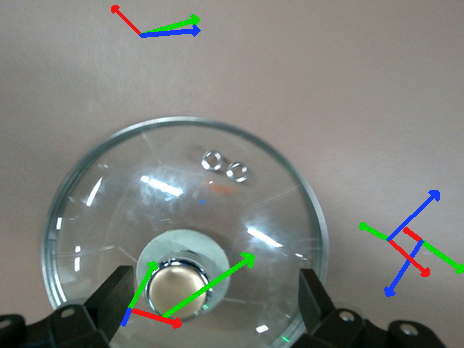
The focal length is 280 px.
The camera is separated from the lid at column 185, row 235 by 21.1 cm.
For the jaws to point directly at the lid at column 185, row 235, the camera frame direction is up.
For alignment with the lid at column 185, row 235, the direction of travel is left.
